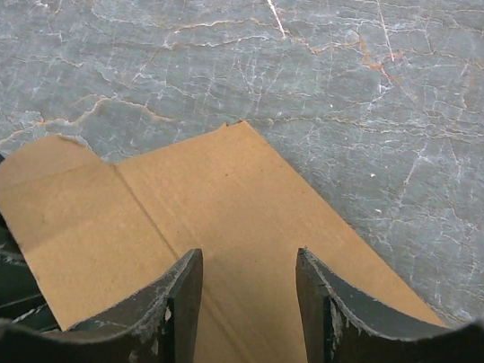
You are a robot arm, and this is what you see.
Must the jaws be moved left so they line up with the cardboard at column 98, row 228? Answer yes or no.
Yes
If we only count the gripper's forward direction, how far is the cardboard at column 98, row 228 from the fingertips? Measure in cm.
1.5 cm
